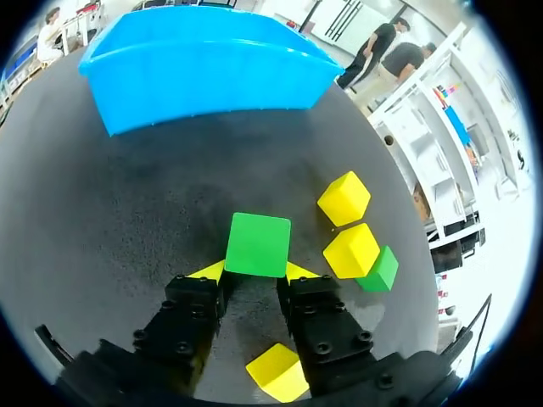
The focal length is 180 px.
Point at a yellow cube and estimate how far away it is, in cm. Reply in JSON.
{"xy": [351, 253], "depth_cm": 10.3}
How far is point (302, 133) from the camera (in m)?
0.16
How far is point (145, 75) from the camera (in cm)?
7.3
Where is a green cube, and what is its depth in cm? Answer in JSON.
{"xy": [259, 242], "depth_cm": 8.3}
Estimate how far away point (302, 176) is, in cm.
14.1
